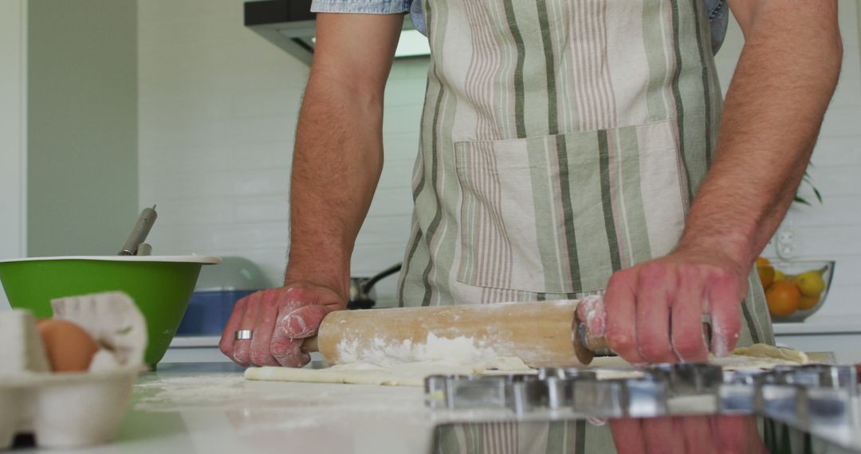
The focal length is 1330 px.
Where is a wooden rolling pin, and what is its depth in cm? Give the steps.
Position in the image: (458, 334)
Edges: (304, 342), (602, 338)
Apparent size = √((602 - 304)² + (342 - 338)²) = 298 px
Physical size ≈ 27.3 cm
Distance from the camera = focal length · physical size / apparent size = 1330 · 27.3 / 298 = 121.8 cm
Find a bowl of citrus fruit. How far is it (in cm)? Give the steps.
Position in the image: (795, 287)
Edges: (765, 291), (830, 281)
Apparent size = √((830 - 765)² + (291 - 281)²) = 66 px
Physical size ≈ 10.9 cm
Distance from the camera = focal length · physical size / apparent size = 1330 · 10.9 / 66 = 219.7 cm
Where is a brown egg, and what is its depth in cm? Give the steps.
Position in the image: (66, 345)
Edges: (39, 321), (88, 365)
Apparent size = √((88 - 39)² + (365 - 321)²) = 66 px
Physical size ≈ 4.0 cm
Distance from the camera = focal length · physical size / apparent size = 1330 · 4.0 / 66 = 80.6 cm
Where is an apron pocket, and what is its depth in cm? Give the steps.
Position in the image: (568, 207)
Edges: (461, 231), (686, 180)
Apparent size = √((686 - 461)² + (231 - 180)²) = 231 px
Physical size ≈ 24.8 cm
Distance from the camera = focal length · physical size / apparent size = 1330 · 24.8 / 231 = 142.8 cm
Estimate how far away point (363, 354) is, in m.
1.269
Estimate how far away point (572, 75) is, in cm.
145.6
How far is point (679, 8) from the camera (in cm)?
146.7
